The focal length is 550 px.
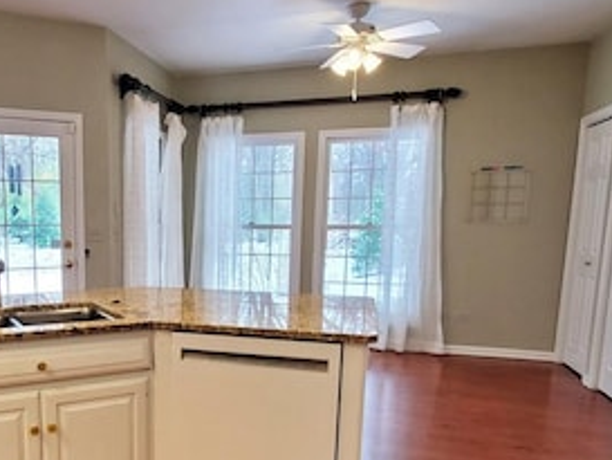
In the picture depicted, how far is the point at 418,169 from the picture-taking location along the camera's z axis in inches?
207

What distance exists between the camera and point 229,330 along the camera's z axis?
190cm

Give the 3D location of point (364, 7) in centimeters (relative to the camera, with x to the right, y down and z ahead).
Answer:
(27, -136, 382)

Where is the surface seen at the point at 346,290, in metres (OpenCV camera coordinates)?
(0.29, 0.60, 5.54)

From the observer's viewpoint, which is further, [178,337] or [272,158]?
[272,158]

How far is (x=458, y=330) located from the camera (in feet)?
17.7

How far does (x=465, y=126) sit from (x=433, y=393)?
2.34m

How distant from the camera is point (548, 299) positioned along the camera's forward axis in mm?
5343

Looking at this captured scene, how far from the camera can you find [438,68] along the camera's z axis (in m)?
5.34

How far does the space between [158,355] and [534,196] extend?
4128 mm

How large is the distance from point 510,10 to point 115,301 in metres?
3.34

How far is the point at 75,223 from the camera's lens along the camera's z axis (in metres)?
3.61

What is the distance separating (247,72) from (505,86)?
214cm

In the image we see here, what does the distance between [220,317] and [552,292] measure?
402 centimetres

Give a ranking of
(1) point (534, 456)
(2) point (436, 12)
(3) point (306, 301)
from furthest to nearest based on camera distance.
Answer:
1. (2) point (436, 12)
2. (1) point (534, 456)
3. (3) point (306, 301)

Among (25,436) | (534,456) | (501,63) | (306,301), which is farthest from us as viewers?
(501,63)

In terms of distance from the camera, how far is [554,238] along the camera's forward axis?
17.5ft

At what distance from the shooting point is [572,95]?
17.4 feet

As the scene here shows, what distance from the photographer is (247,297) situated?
2453 mm

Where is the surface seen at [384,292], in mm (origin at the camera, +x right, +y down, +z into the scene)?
(598, 585, 5315)

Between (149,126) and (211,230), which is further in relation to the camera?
(211,230)

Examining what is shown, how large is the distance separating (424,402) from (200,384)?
93.7 inches

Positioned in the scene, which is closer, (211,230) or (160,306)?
(160,306)
